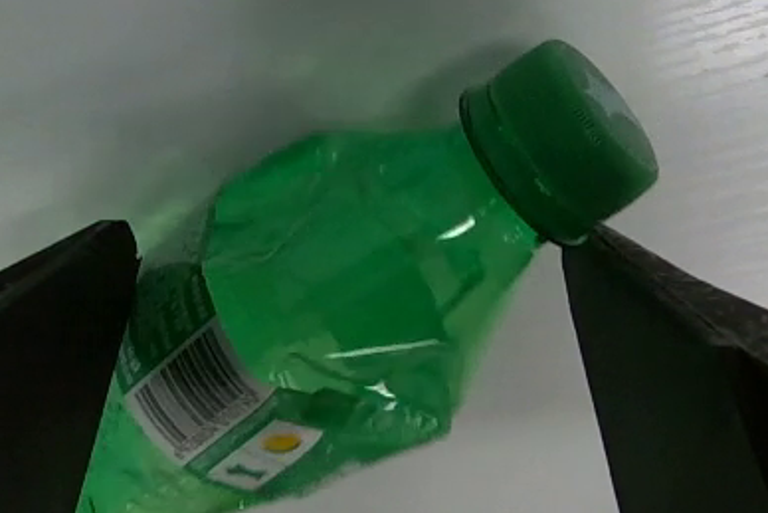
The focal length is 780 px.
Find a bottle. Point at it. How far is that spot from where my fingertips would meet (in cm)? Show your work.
Where the fingertips would meet: pixel (347, 236), depth ≈ 14.9 cm
Bottle: pixel (303, 353), depth ≈ 12.1 cm
Forward = object depth - fingertip depth = 12.1 - 14.9 = -2.8 cm
Right of the fingertips ≈ -0.6 cm
Down from the fingertips ≈ 1.5 cm
Total distance = √(forward² + right² + down²) = √((-2.8)² + (-0.6)² + 1.5²) = 3.2 cm
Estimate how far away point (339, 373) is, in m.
0.122
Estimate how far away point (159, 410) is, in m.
0.131
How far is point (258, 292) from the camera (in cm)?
12.4
